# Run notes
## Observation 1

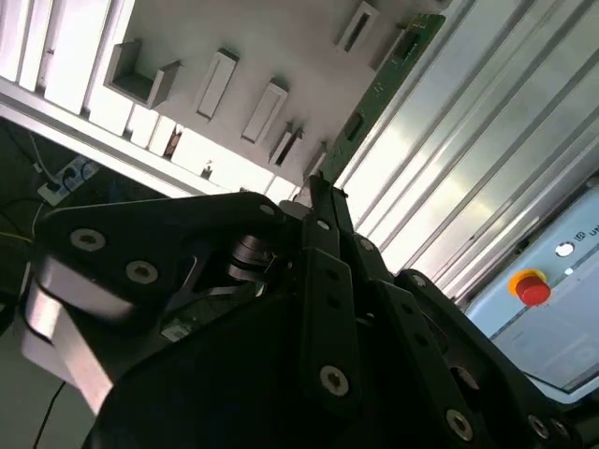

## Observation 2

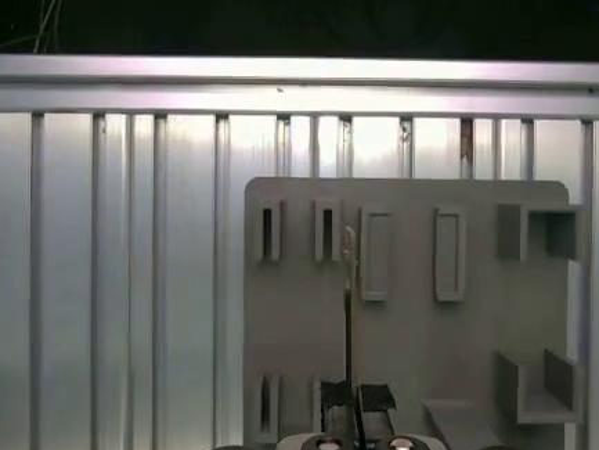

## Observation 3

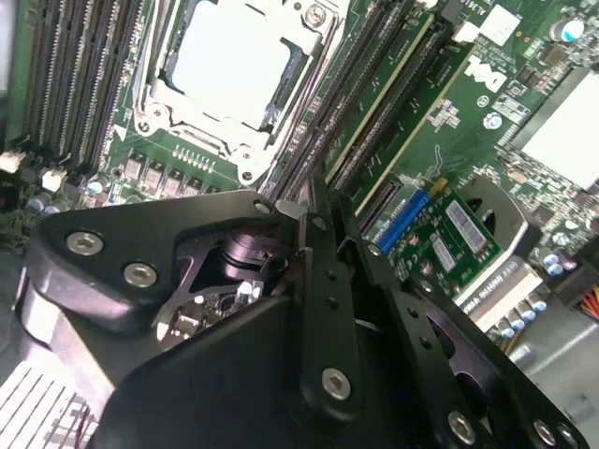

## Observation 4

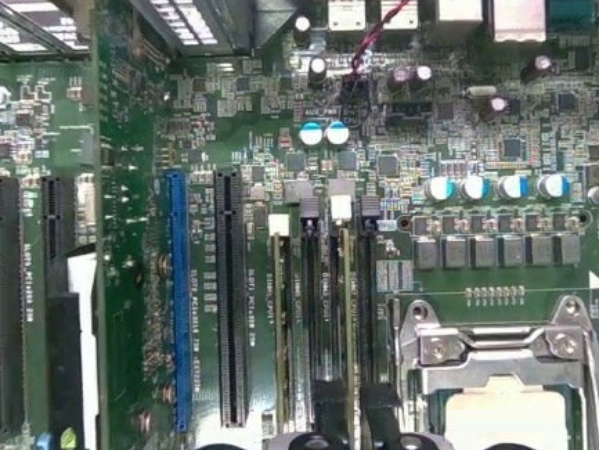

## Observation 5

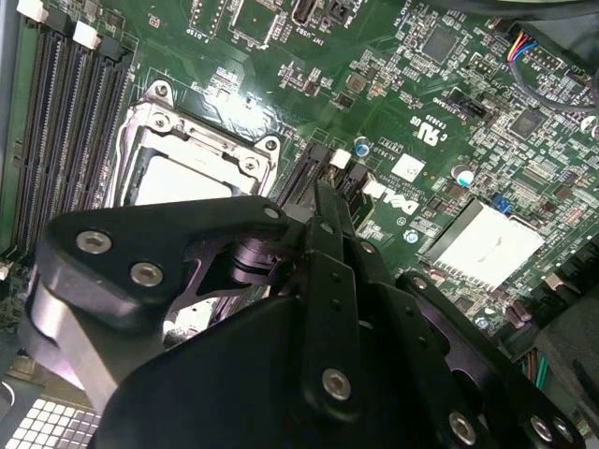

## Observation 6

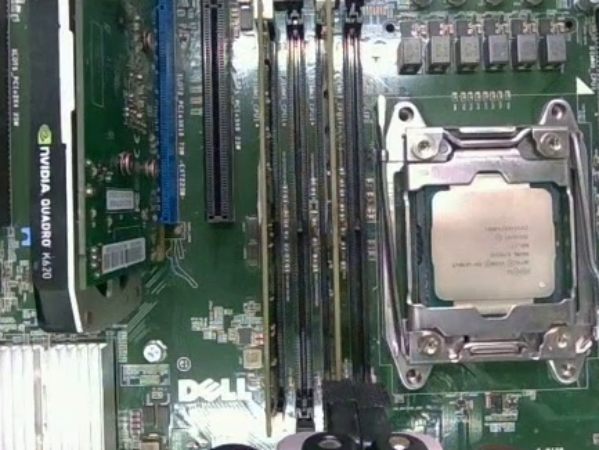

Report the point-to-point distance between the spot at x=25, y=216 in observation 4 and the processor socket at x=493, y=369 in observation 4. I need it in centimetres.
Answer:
17.7 centimeters
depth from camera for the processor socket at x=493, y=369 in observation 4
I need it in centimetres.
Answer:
19.4 centimeters
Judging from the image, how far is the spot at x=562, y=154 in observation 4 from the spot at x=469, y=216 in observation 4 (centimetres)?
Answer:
4.2 centimeters
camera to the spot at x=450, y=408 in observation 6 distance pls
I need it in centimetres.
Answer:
19.9 centimeters
